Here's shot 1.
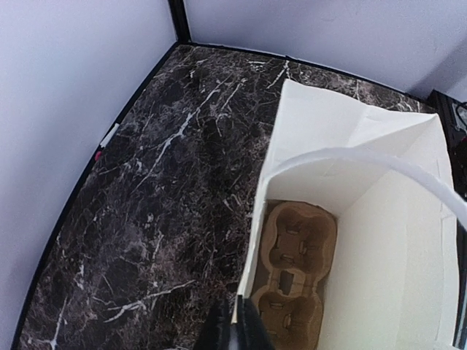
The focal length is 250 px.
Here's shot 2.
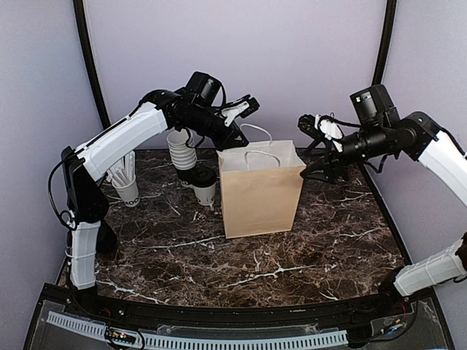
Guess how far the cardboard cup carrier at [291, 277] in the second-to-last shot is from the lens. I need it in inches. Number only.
11.4
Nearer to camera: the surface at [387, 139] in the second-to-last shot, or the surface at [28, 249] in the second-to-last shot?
surface at [387, 139] in the second-to-last shot
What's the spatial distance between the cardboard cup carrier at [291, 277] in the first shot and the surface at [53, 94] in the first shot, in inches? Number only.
18.4
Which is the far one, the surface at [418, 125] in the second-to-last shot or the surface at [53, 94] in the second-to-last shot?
surface at [53, 94] in the second-to-last shot
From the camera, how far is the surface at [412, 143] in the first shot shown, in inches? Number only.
6.0
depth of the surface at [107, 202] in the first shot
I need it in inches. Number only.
16.4
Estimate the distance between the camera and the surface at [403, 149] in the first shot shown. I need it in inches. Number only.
6.3
